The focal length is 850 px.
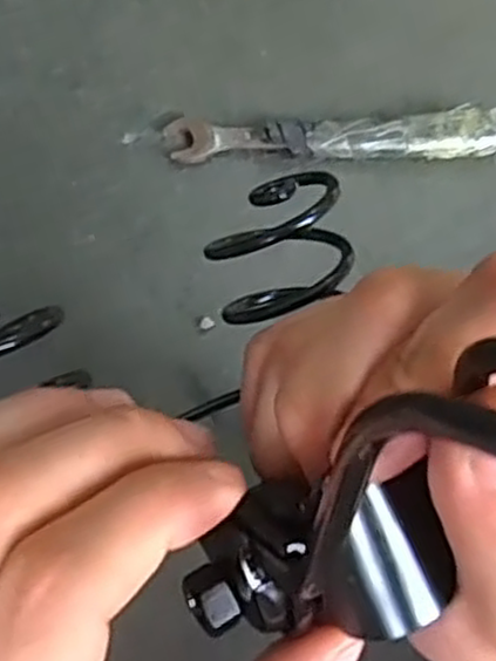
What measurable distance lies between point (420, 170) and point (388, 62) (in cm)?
7.1

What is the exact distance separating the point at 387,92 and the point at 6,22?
0.210 meters

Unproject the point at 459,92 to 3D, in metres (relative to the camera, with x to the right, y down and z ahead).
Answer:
(0.114, -0.129, 0.449)

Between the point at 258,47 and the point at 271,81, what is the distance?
0.078ft

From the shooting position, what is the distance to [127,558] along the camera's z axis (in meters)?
0.161

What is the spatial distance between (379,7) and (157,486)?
0.380 meters

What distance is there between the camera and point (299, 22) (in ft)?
1.516

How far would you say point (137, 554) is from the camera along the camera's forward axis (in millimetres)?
163

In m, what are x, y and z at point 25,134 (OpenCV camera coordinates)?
(-0.112, -0.099, 0.421)

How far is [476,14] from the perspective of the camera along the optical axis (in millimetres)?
474

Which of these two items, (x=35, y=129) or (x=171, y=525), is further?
(x=35, y=129)

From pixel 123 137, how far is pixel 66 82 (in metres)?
0.050

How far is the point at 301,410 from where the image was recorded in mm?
176

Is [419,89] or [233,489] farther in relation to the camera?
[419,89]

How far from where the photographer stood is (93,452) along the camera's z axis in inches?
6.91

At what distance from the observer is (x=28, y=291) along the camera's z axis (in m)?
0.384

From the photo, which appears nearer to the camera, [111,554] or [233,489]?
[111,554]

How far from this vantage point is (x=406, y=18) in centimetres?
47.0

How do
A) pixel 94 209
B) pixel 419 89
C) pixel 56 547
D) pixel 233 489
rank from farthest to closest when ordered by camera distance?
pixel 419 89
pixel 94 209
pixel 233 489
pixel 56 547

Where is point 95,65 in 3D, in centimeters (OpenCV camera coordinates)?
(-8.2, -14.2, 44.5)

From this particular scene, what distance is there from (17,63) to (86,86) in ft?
0.128

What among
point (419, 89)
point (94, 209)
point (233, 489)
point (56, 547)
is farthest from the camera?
point (419, 89)

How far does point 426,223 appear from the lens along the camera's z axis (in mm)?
424
